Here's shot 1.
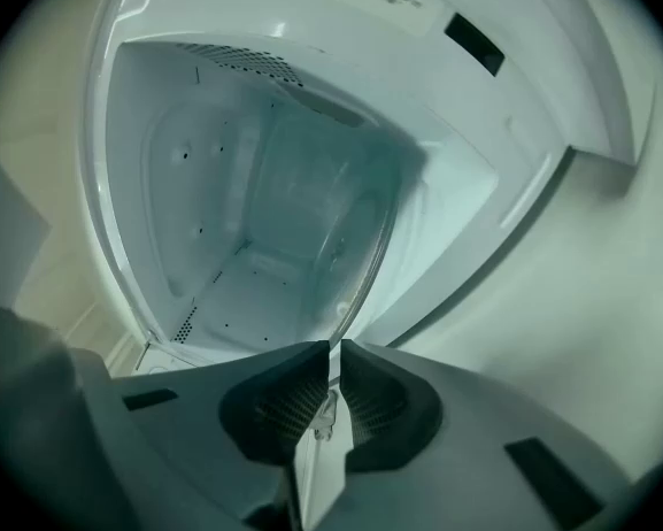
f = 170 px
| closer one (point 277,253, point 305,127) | point 305,127 |
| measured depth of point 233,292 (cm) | 28.7 |
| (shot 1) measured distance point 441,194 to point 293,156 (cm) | 29.0 |
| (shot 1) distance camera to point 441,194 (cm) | 7.7 |
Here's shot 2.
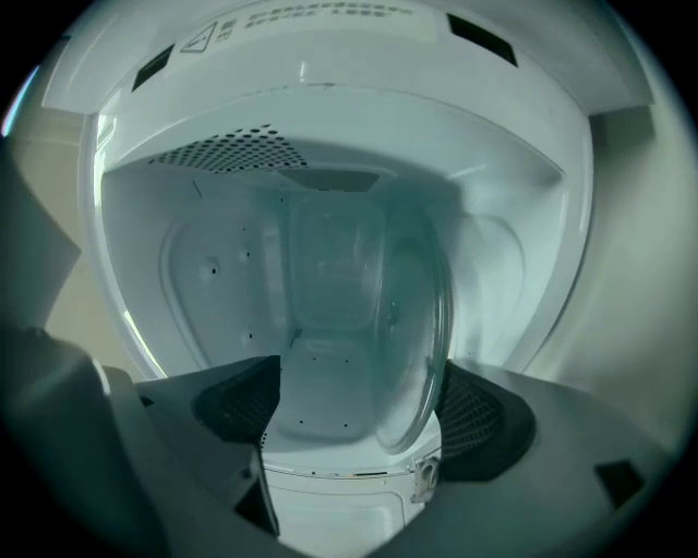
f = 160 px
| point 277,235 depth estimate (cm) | 26.5 |
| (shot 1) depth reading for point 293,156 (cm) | 28.1 |
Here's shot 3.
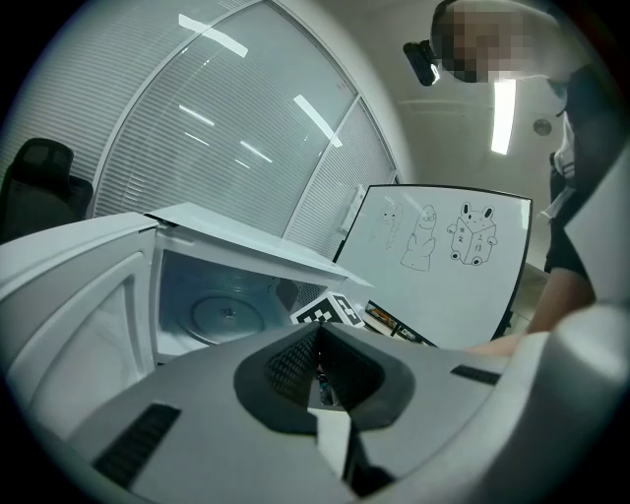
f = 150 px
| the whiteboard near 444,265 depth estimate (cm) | 65.1 |
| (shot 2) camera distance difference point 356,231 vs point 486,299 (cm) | 22.9 |
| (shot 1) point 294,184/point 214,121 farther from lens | point 294,184 |
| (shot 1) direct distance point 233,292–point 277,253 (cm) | 13.6 |
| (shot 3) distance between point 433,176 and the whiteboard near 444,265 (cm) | 262.4 |
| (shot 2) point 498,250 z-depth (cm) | 6.0 |
